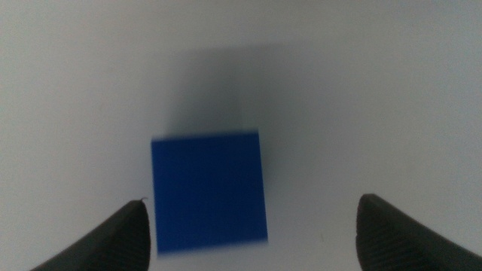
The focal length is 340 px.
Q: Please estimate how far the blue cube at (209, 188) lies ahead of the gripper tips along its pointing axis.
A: 38 mm.
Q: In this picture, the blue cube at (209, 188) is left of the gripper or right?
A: Left.
